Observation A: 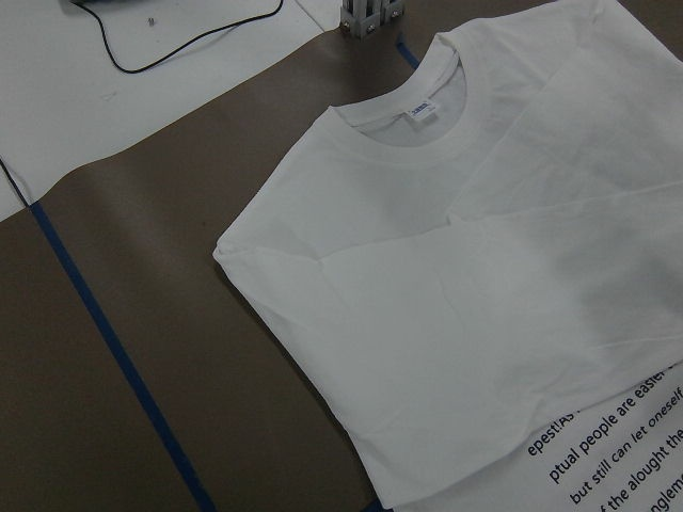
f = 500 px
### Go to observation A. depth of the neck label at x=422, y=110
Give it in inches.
20.0 inches.

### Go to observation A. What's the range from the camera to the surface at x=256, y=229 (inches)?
18.1 inches.

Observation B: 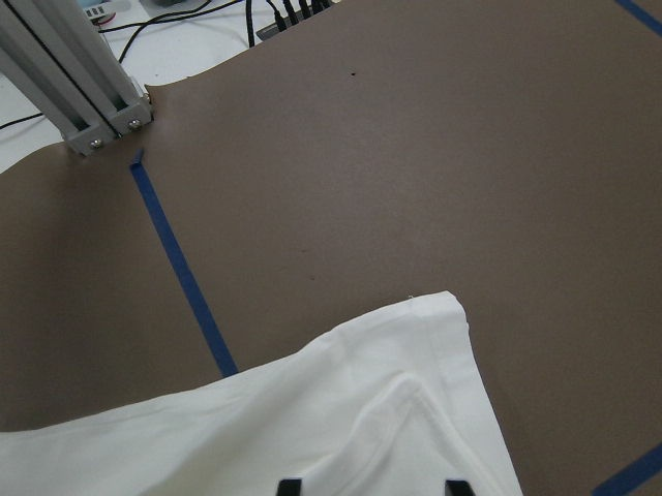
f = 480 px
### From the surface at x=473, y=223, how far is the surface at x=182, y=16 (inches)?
18.9 inches.

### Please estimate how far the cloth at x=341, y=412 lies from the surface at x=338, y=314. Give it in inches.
2.3 inches.

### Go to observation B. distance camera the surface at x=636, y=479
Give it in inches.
9.6 inches.

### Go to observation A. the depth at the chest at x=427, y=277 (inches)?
17.4 inches.

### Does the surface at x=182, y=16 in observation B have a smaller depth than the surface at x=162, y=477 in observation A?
No.

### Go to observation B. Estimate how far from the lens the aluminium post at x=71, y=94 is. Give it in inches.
13.1 inches.

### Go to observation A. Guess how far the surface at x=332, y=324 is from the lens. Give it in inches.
16.9 inches.

